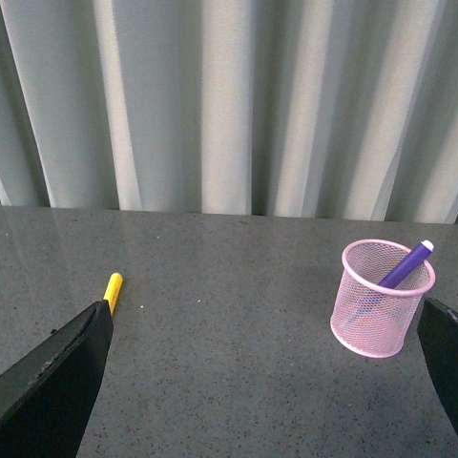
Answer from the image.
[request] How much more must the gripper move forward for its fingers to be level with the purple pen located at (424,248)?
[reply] Roughly 0.245 m
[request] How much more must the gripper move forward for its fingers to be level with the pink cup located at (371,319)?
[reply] Roughly 0.210 m
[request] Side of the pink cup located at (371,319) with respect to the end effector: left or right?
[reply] Right
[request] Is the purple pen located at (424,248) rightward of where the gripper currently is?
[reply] Yep
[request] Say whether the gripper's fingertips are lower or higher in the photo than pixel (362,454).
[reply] Higher
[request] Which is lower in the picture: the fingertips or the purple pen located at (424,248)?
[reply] The fingertips
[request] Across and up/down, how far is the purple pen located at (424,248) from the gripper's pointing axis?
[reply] 0.191 m right; 0.133 m down
